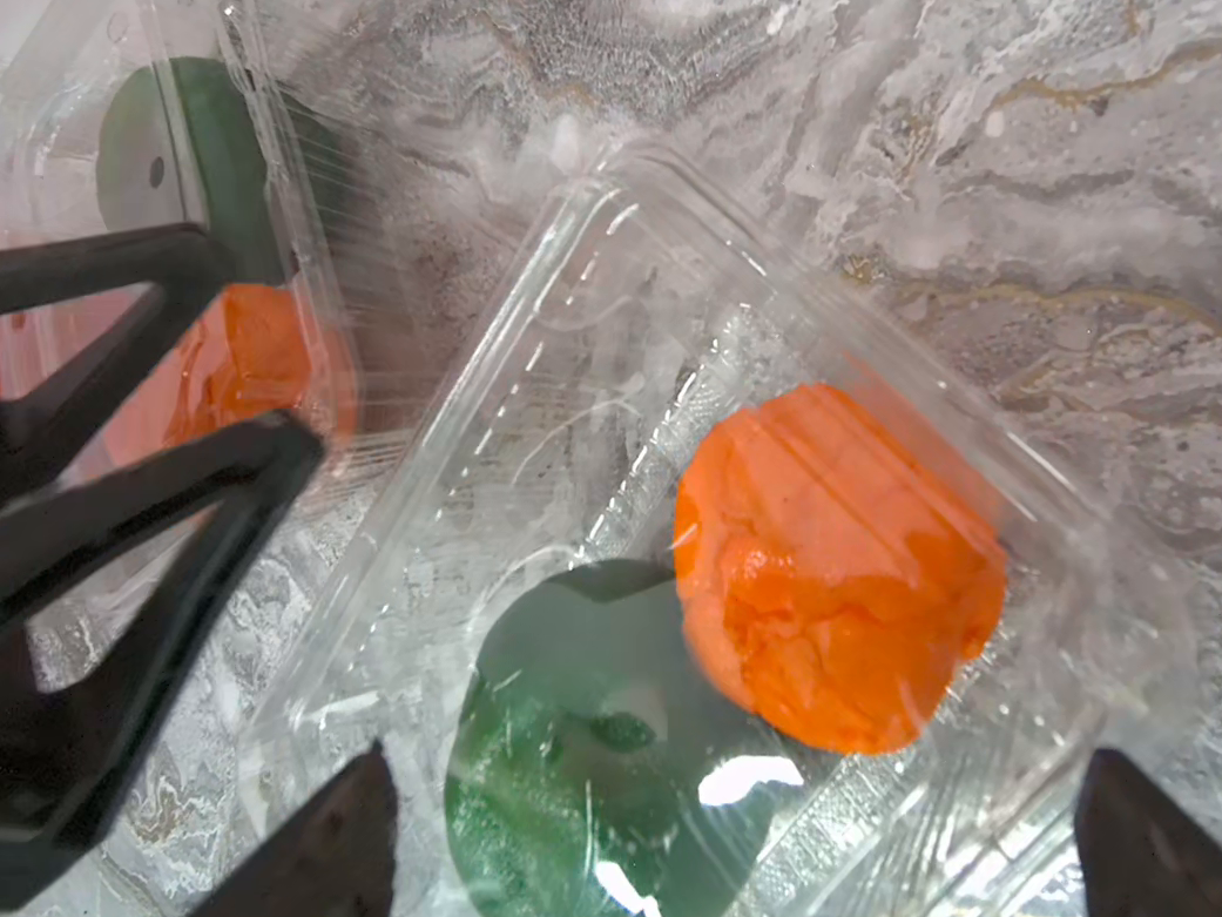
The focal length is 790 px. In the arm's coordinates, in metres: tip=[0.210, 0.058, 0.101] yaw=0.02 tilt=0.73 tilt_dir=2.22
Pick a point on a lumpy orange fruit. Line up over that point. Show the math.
Lumpy orange fruit: pixel (836, 559)
Where the gripper would land: (848, 696)
Gap right in the image ≈ -0.002 m
Gap up in the image ≈ 0.021 m
Image right, in the arm's axes = (cos(yaw), sin(yaw)) = (cos(0.02), sin(0.02)) = (1.000, 0.020)
Image up, in the arm's axes = (-sin(yaw), cos(yaw)) = (-0.020, 1.000)
Move = gap right · image right + gap up · image up = -0.002 · (1.000, 0.020) + 0.021 · (-0.020, 1.000) = (-0.002, 0.021) m
Goal = tip + move = (0.210, 0.058) + (-0.002, 0.021) = (0.208, 0.079) m
Length of the move = √((-0.002)² + 0.021²) = 0.021 m
Lined up before moving (within 0.02 m)? 0.021 ≥ 0.02, so no
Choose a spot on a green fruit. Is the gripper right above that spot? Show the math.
Green fruit: pixel (618, 784)
Where the gripper would land: (848, 696)
Gap right in the image ≈ -0.040 m
Gap up in the image ≈ -0.018 m
Image right, in the arm's axes = (cos(yaw), sin(yaw)) = (cos(0.02), sin(0.02)) = (1.000, 0.020)
Image up, in the arm's axes = (-sin(yaw), cos(yaw)) = (-0.020, 1.000)
Move = gap right · image right + gap up · image up = -0.040 · (1.000, 0.020) + (-0.018) · (-0.020, 1.000) = (-0.040, -0.019) m
Goal = tip + move = (0.210, 0.058) + (-0.040, -0.019) = (0.170, 0.039) m
Length of the move = √((-0.040)² + (-0.019)²) = 0.044 m
Lined up (within 0.02 m)? 0.044 ≥ 0.02, so no
